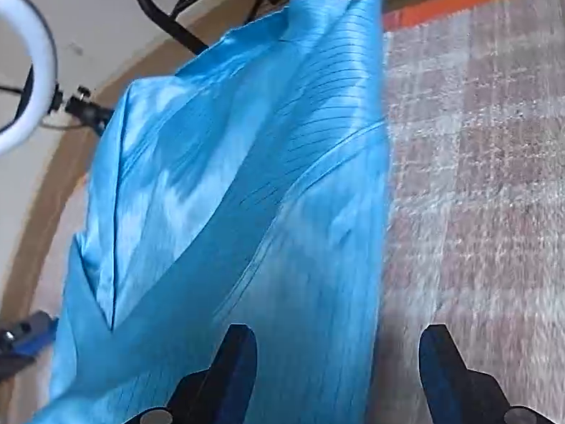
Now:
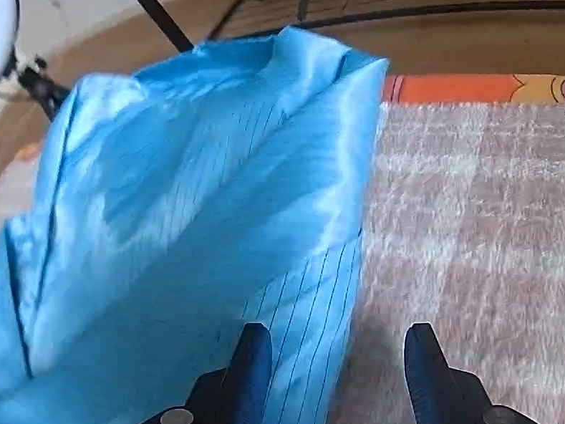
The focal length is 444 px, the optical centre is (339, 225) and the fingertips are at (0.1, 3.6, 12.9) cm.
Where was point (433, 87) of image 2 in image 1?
[419, 10]
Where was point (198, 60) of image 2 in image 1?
[228, 47]
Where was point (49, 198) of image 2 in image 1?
[111, 191]
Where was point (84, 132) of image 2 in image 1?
[138, 128]
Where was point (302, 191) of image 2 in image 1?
[329, 95]
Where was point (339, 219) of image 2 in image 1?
[362, 108]
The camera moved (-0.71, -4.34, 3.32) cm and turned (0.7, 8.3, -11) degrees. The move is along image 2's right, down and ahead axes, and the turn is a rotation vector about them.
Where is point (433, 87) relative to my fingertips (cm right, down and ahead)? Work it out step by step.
In image 1: (419, 10)
Lens distortion: too large to triangulate
Depth by eye ≈ 19.2 cm
Right of the camera ≈ 4.3 cm
Down from the camera ≈ -6.3 cm
Offset = (right, down, depth) − fingertips = (4.3, -6.3, 19.2) − (0.1, 3.6, 12.9) = (4.2, -9.9, 6.3) cm
Would the fingertips close on that exact spot? no
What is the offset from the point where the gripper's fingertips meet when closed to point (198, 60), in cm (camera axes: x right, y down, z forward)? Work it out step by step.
In image 1: (228, 47)
Lens distortion: too large to triangulate
Depth by eye ≈ 26.2 cm
Right of the camera ≈ -9.1 cm
Down from the camera ≈ -10.6 cm
Offset = (right, down, depth) − fingertips = (-9.1, -10.6, 26.2) − (0.1, 3.6, 12.9) = (-9.2, -14.2, 13.3) cm
Would the fingertips close on that exact spot? no
